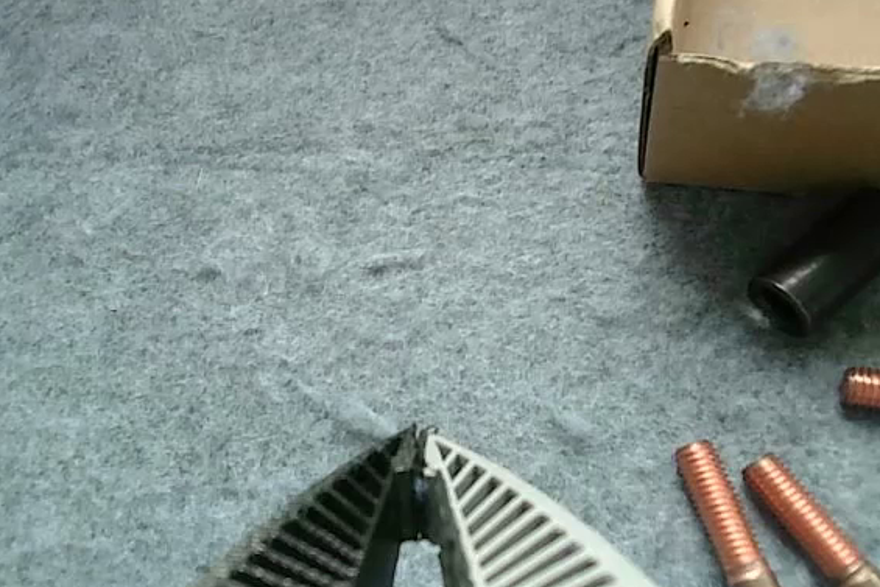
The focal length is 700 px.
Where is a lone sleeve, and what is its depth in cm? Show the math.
Location: (834, 260)
Edges: (807, 229), (859, 289)
Size in the image = √((859 − 807)² + (289 − 229)²) = 79 px
Physical size ≈ 1.7 cm
Depth = focal length × physical size ÷ size in the image = 700 × 1.7 ÷ 79 = 15.1 cm
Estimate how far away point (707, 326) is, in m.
0.171
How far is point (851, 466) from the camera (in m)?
0.156
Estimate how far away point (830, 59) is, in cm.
18.6
